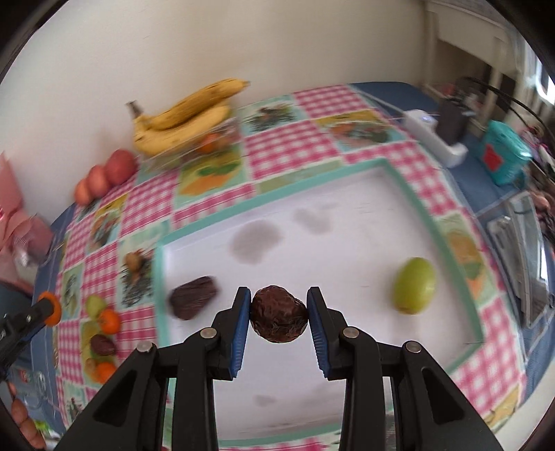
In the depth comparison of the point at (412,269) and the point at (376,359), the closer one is the point at (376,359).
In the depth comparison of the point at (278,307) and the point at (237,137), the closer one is the point at (278,307).
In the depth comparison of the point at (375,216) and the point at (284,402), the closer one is the point at (284,402).
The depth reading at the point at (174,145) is 268 millimetres.
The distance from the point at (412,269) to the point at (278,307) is 119 millimetres.
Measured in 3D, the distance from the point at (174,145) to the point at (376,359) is 331 millimetres.
